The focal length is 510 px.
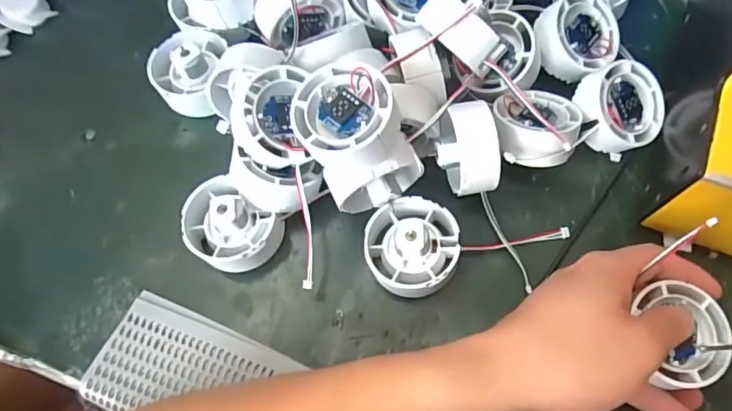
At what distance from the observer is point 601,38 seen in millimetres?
329

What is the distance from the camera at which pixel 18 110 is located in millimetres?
377

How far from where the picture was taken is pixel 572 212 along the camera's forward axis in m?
0.307

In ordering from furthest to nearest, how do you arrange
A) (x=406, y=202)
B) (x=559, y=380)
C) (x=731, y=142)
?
(x=406, y=202) → (x=731, y=142) → (x=559, y=380)

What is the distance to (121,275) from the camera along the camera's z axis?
1.044 ft

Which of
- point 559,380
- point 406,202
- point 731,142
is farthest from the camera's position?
point 406,202

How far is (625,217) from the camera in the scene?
11.85 inches

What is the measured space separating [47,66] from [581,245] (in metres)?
0.390

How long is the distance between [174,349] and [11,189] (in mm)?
154

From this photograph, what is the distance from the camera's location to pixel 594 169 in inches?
12.52

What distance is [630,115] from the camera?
30.1cm

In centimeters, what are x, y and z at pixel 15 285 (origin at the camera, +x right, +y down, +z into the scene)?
(-20.4, 4.7, 32.0)

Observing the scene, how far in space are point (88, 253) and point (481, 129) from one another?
0.801 ft

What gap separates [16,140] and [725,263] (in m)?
0.460

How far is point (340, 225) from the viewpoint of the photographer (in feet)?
1.044

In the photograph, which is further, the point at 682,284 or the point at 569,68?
the point at 569,68

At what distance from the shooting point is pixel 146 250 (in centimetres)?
32.5

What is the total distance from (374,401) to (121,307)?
178 mm

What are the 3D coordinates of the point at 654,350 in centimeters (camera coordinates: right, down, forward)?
(12.5, 6.2, 20.4)

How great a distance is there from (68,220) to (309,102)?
177 millimetres

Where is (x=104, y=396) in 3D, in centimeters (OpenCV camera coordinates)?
(-14.1, 10.5, 29.0)

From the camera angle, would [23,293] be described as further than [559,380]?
Yes

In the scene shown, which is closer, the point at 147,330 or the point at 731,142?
the point at 731,142
